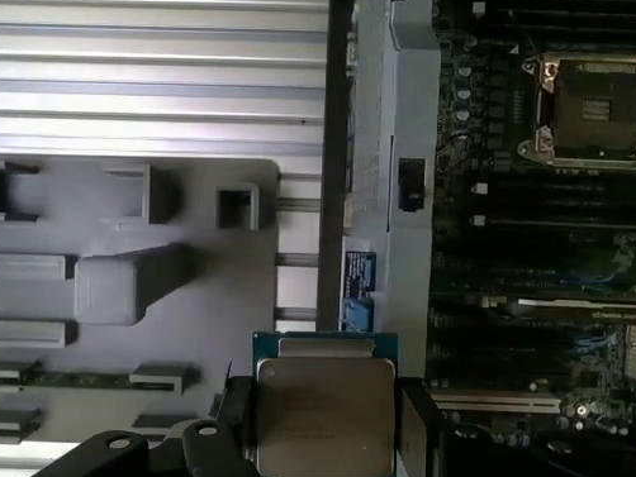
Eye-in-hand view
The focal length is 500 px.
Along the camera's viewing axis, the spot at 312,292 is 36.2 cm out.
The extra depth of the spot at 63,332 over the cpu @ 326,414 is 18.1 cm.
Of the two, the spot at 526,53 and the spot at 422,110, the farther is the spot at 526,53.
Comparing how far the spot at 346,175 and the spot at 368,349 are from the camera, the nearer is the spot at 368,349.
